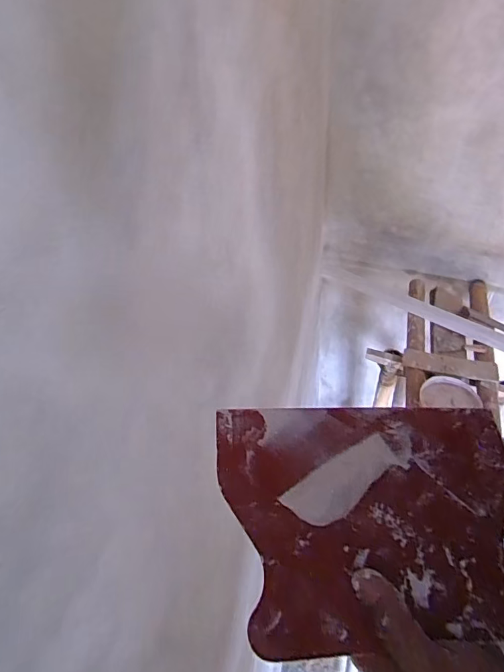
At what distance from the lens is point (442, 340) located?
5.588ft

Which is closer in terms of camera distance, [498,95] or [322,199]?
[498,95]

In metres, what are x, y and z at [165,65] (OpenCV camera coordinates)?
(-0.072, -0.227, 0.372)

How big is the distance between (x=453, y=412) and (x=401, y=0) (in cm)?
134.5

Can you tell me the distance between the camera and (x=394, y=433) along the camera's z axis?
13.26 inches

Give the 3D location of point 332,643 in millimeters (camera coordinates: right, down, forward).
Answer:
(47, 177, 274)

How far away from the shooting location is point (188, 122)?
432 millimetres

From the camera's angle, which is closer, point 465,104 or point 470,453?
point 470,453

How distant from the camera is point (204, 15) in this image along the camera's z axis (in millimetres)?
436

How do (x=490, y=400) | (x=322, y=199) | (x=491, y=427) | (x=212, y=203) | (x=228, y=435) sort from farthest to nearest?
1. (x=322, y=199)
2. (x=490, y=400)
3. (x=212, y=203)
4. (x=491, y=427)
5. (x=228, y=435)

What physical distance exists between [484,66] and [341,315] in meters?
1.238

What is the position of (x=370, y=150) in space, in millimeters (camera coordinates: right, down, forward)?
(418, -658, 1581)

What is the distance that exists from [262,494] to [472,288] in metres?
1.884

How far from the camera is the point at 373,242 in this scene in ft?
6.209

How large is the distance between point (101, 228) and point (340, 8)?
1.337 m

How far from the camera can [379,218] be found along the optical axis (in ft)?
5.899

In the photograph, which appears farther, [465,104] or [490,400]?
[490,400]

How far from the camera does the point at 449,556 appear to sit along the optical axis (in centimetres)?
30.4

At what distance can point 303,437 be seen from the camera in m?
0.326

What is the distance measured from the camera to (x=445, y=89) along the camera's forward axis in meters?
1.377

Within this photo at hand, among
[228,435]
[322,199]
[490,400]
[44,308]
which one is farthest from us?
[322,199]

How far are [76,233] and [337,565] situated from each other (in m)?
0.260

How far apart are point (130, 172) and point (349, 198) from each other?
5.117 ft
